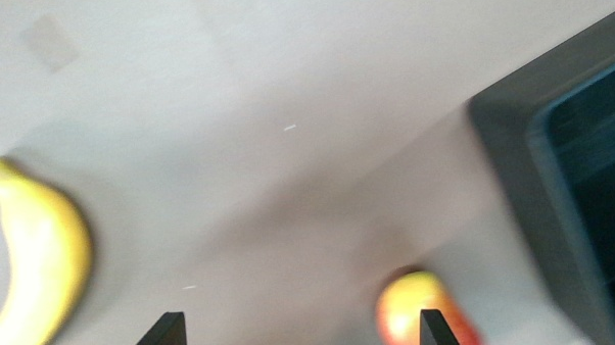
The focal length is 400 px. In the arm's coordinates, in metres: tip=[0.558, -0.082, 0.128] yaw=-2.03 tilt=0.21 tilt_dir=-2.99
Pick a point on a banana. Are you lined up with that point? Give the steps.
Banana: pixel (44, 227)
Spot straight below the gripper: (293, 205)
Gap right in the picture ≈ -0.159 m
Gap up in the picture ≈ 0.006 m (as if seen from straight overhead; perspective puts the point's pixel below the landing spot)
Picture right, in the arm's axes = (cos(yaw), sin(yaw)) = (cos(-2.03), sin(-2.03)) = (-0.443, -0.896)
Picture up, in the arm's axes = (-sin(yaw), cos(yaw)) = (0.896, -0.443)
Move = gap right × picture right + gap up × picture up = -0.159 × (-0.443, -0.896) + 0.006 × (0.896, -0.443) = (0.076, 0.140) m
New position = tip + move = (0.558, -0.082) + (0.076, 0.140) = (0.634, 0.058) m
Length of the move = √(0.076² + 0.140²) = 0.159 m
Lined up (within 0.02 m)? 0.159 ≥ 0.02, so no
